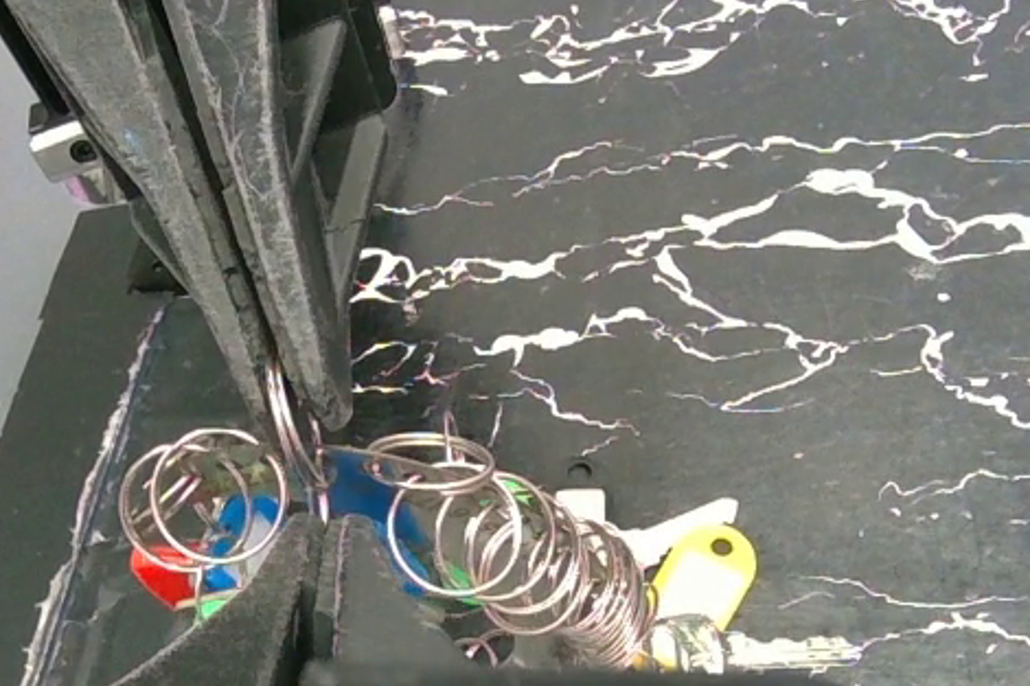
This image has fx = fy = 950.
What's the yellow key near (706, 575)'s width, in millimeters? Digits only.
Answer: 22
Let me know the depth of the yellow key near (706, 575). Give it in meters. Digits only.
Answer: 0.259
